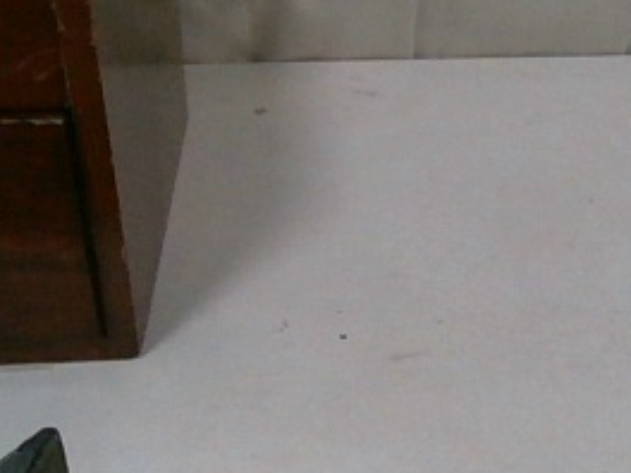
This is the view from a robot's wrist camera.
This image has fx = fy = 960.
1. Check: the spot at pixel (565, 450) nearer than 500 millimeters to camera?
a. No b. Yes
b. Yes
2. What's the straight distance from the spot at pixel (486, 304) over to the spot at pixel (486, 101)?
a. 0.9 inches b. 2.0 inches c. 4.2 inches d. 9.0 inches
d. 9.0 inches
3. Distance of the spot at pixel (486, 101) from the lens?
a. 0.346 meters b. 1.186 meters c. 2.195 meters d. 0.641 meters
d. 0.641 meters
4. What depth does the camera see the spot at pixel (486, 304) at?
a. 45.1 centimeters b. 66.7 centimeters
a. 45.1 centimeters
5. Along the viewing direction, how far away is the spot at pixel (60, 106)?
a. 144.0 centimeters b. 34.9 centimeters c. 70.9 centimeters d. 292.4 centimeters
b. 34.9 centimeters
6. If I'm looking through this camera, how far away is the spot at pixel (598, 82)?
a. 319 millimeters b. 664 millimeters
b. 664 millimeters
